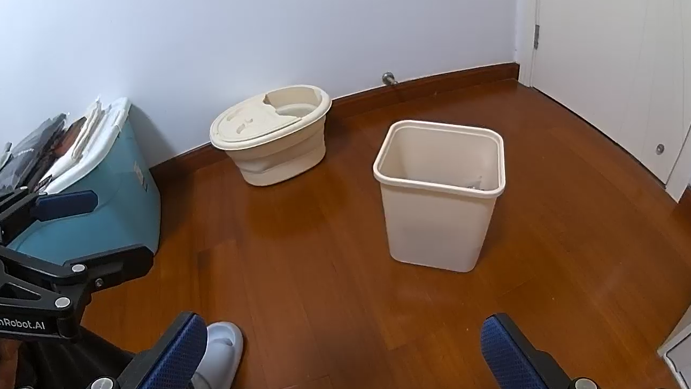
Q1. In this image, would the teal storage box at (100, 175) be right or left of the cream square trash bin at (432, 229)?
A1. Left

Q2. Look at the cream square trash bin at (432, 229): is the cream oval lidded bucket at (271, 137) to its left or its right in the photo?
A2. Left

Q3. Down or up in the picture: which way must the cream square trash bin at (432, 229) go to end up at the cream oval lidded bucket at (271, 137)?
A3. Up

